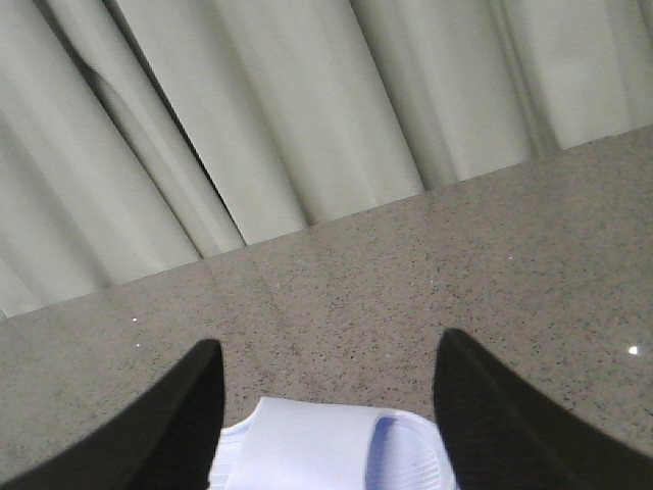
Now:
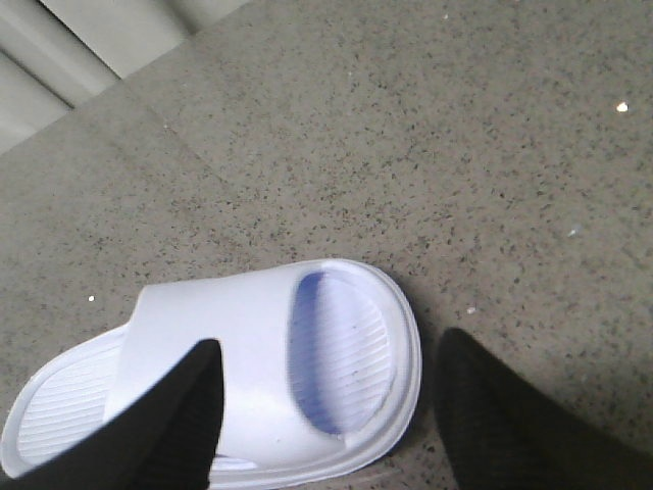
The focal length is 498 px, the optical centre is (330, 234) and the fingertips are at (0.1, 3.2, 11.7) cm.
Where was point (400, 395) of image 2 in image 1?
out of view
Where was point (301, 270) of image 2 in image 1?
[380, 412]
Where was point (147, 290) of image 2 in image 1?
[265, 399]
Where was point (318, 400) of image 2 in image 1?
out of view
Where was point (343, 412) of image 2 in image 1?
out of view
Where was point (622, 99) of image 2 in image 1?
[634, 345]
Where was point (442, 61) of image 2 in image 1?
[504, 289]
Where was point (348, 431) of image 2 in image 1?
out of view
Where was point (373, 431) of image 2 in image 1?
out of view
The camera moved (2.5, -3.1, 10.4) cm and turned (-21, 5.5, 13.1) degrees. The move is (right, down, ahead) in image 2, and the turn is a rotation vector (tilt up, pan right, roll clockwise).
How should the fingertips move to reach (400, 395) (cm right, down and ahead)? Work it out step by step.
Same point in image 1: out of view, so can't triangulate
Depth by eye ≈ 18.4 cm
Right of the camera = (x − centre x) × depth ÷ focal length = (400 − 330) × 18.4 ÷ 498 = 2.6 cm
Down from the camera = (y − centre y) × depth ÷ focal length = (395 − 234) × 18.4 ÷ 498 = 5.9 cm
From the fingertips = (right, down, depth) − fingertips = (2.6, 5.9, 18.4) − (0.1, 3.2, 11.7) = (2.5, 2.7, 6.7) cm
Is that point where the fingertips would close? no
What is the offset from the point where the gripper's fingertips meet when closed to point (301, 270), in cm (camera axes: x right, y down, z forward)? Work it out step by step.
Same point in image 1: (380, 412)
Lens distortion: small
Corrected for the turn = (380, 412) rotated by (21, -5.5, -13.1) degrees = (347, 214)
Parallax in y = 214 − 270 = -56 px
Pixels from centre = 214 − 234 = -20 px
Depth = (focal length × move down − pixels from centre × move ahead) ÷ parallax = (498 × (-3.1) − (-20) × 10.4) ÷ (-56) = (-1543.8 − (-208)) ÷ (-56) = -1335.8 ÷ (-56) = 23.9 cm
Right of the camera = (x − centre x) × depth ÷ focal length = (301 − 330) × 23.9 ÷ 498 = -1.4 cm
Down from the camera = (y − centre y) × depth ÷ focal length = (270 − 234) × 23.9 ÷ 498 = 1.7 cm
From the fingertips = (right, down, depth) − fingertips = (-1.4, 1.7, 23.9) − (0.1, 3.2, 11.7) = (-1.5, -1.5, 12.2) cm
Is that point where the fingertips would close? no
